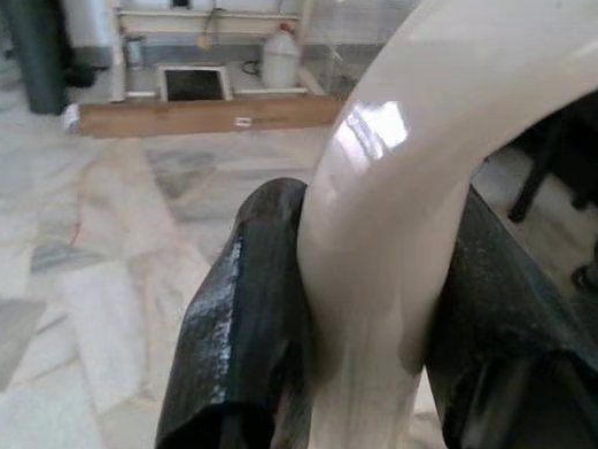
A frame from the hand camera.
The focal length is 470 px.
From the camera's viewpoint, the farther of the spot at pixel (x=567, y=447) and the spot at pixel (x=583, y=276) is the spot at pixel (x=583, y=276).
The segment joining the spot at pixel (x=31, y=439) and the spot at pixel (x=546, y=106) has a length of 95.1 centimeters.
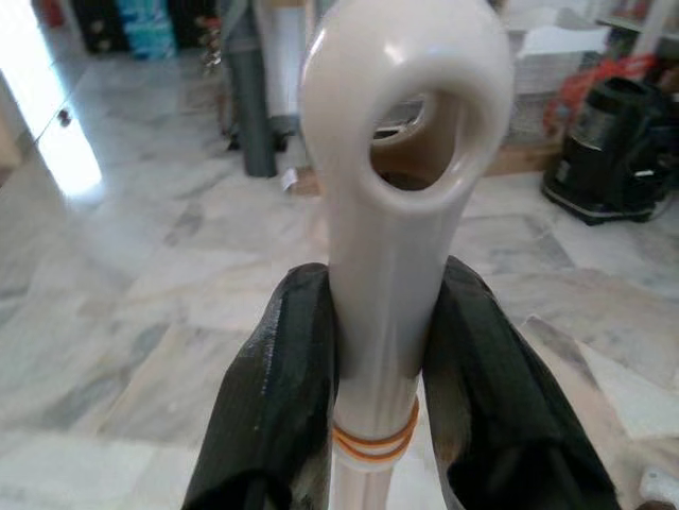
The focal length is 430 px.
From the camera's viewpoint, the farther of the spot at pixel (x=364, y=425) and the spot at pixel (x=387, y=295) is the spot at pixel (x=364, y=425).
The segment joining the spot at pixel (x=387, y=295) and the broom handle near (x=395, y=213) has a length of 1.7 centimeters.
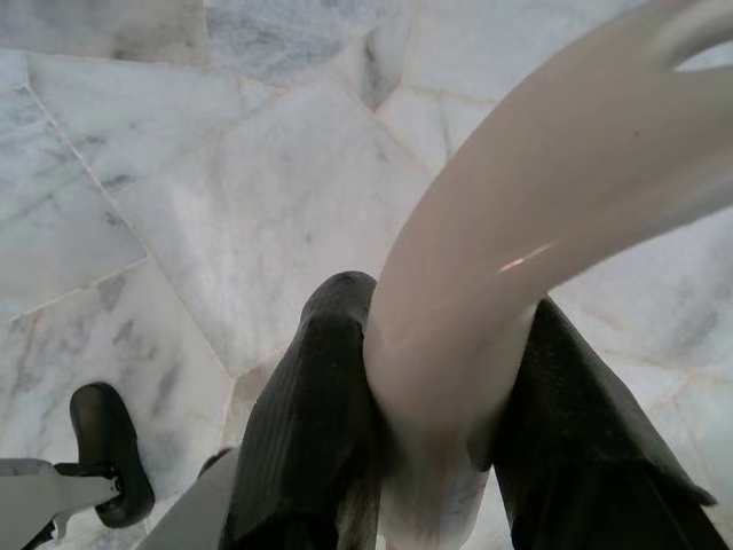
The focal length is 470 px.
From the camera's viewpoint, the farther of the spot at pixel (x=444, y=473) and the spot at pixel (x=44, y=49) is the spot at pixel (x=44, y=49).
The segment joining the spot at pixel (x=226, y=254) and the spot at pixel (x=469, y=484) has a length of 63.2 centimeters.
